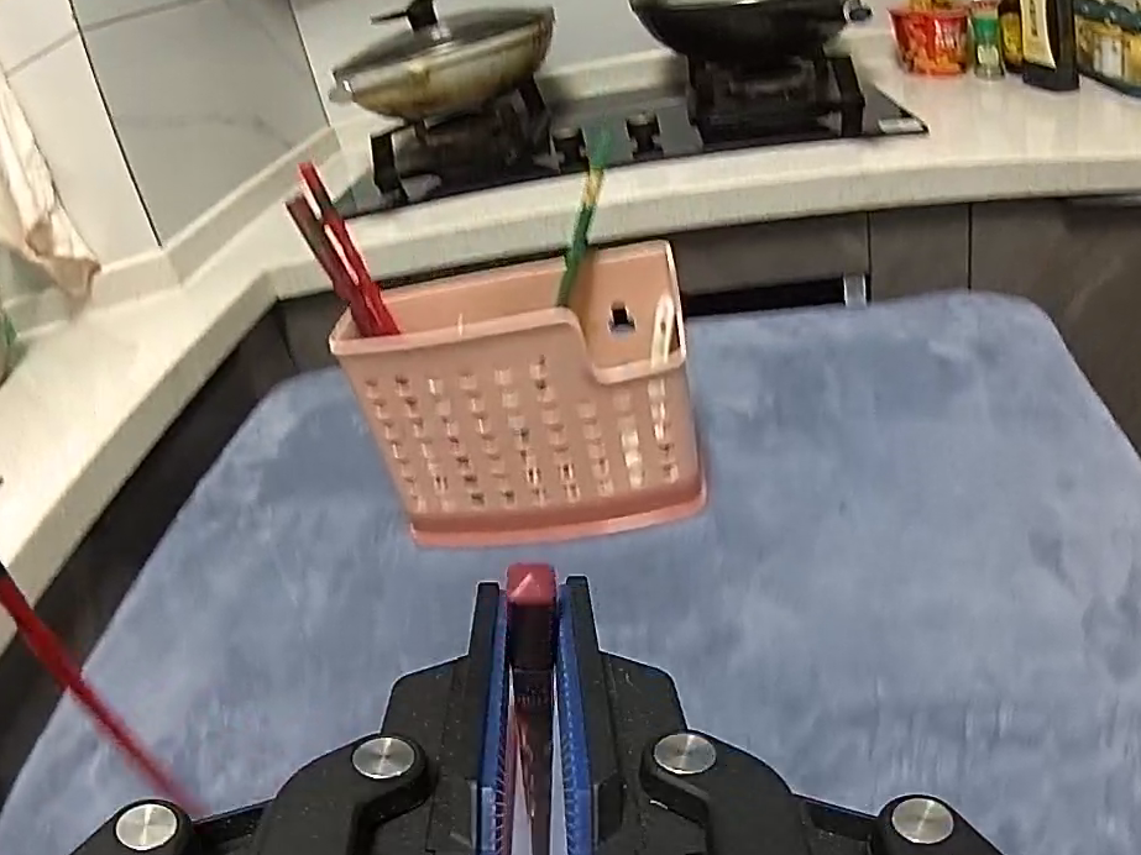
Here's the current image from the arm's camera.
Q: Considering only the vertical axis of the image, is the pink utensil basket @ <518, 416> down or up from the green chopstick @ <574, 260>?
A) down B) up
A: A) down
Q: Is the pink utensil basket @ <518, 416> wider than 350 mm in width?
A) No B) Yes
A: A) No
